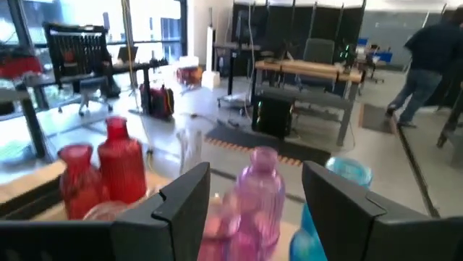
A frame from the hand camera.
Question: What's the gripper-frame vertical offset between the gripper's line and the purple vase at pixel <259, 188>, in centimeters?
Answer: down: 9.0

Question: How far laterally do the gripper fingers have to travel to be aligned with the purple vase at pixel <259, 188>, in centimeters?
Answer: right: 1.4

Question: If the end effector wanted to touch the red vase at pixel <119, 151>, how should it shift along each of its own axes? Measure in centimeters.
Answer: left: 17.1, down: 8.3, forward: 19.4

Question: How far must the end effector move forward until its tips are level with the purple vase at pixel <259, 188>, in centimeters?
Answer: 11.8

